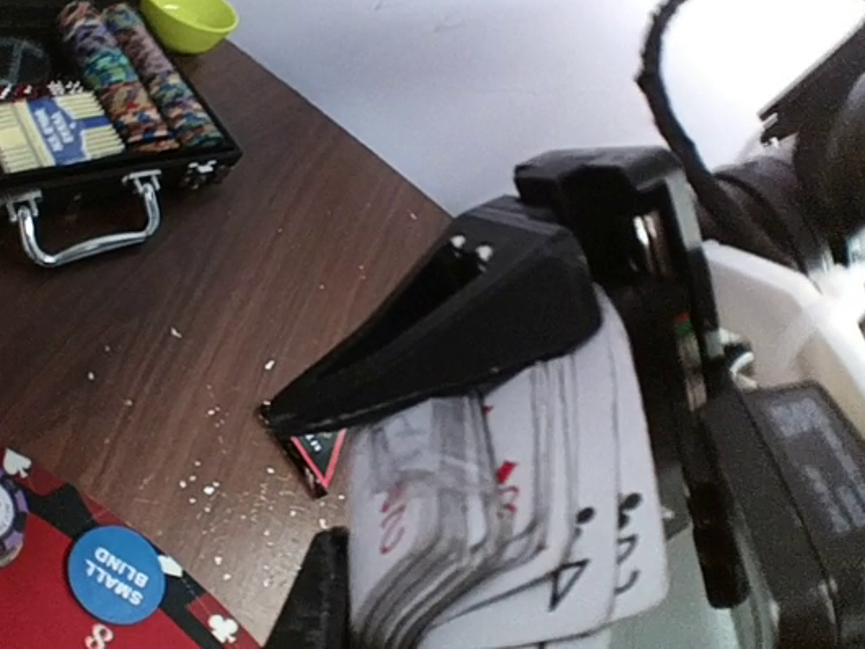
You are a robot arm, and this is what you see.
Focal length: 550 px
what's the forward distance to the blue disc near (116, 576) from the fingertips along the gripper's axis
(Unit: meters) Estimated 0.066 meters.
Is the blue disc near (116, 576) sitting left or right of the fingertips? Easy: left.
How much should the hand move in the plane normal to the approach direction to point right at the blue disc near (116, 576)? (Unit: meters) The gripper should go 0.130 meters to the left and 0.131 meters down.
